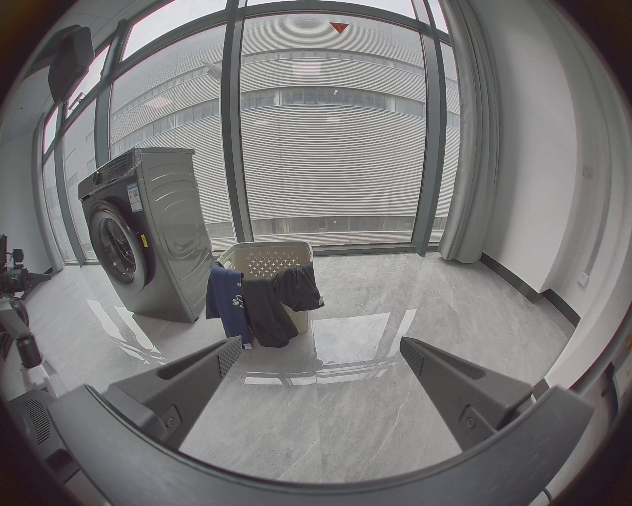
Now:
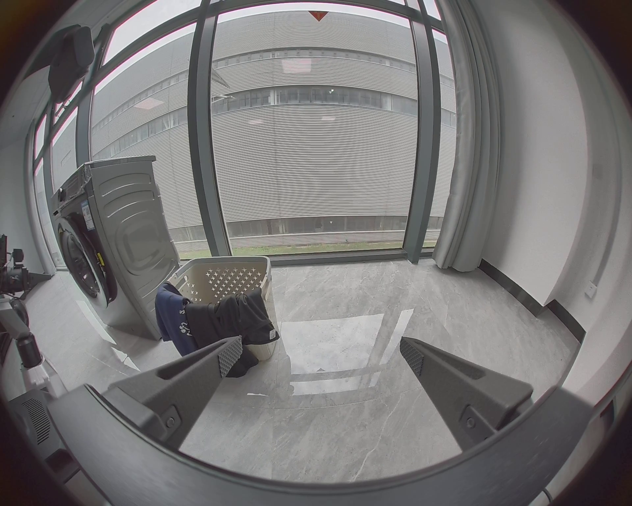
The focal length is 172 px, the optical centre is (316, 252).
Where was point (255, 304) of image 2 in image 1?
[309, 275]
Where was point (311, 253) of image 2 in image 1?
[329, 245]
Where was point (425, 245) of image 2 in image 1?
[431, 240]
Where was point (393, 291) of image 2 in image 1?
[405, 277]
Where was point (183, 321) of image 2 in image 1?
[238, 293]
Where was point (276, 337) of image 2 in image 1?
[322, 304]
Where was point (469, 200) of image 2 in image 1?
[471, 199]
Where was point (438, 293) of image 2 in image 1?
[444, 280]
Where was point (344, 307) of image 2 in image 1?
[364, 290]
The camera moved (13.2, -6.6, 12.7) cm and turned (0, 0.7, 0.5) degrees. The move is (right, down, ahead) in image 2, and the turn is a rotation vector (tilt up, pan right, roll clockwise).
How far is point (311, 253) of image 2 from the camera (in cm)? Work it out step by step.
Same point in image 1: (329, 245)
Lens distortion: small
Without the rotation = (329, 245) rotated by (0, -0.7, -0.5) degrees = (327, 245)
Disparity in x = 327 - 311 = 16 px
Pixels from centre = 327 - 316 = 11 px
Depth = (focal length * move right - pixels from centre * move ahead) / disparity = (172 * 13.2 - 11 * 12.7) / 16 = (2270.4 - 139.7) / 16 = 2130.7 / 16 = 133.2 cm
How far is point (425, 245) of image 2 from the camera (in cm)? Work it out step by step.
Same point in image 1: (431, 240)
Lens distortion: too large to triangulate
Depth by eye ≈ 132.1 cm
